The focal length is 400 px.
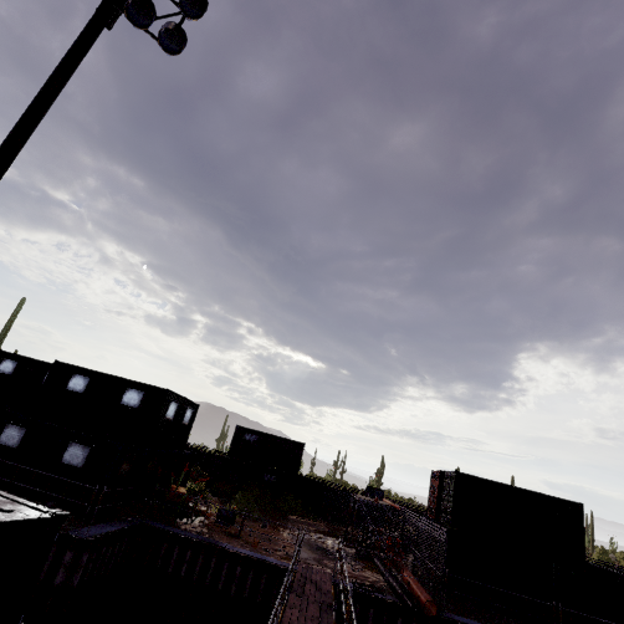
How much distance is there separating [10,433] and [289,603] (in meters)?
12.6

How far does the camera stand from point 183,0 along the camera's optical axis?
24.6 ft

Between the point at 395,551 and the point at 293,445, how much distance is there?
14030mm

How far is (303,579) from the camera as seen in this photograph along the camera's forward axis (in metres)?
14.4

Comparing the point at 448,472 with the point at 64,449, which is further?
the point at 448,472

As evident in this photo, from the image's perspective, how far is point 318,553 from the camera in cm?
1933

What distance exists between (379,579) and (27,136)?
1919 centimetres

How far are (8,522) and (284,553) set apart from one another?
16091mm

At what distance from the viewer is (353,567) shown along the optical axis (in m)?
18.6

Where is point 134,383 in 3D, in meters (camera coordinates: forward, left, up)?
(18.97, 8.40, -3.36)

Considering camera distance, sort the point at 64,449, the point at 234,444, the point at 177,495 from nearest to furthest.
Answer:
the point at 64,449, the point at 177,495, the point at 234,444

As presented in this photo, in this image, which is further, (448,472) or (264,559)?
(448,472)

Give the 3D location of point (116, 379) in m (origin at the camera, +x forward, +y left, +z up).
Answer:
(19.03, 9.33, -3.20)

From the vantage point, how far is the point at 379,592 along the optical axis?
15.3m

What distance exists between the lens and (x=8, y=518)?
3.63 m

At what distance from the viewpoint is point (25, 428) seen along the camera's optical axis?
15.9 meters

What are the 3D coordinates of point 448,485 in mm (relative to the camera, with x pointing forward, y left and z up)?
(22139, -7388, -9340)

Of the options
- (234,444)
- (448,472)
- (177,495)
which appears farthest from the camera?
(234,444)

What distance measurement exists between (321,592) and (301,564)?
3.09 meters

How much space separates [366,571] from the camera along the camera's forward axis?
1792cm

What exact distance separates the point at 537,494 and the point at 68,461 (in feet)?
70.2

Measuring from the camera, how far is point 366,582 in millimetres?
16362
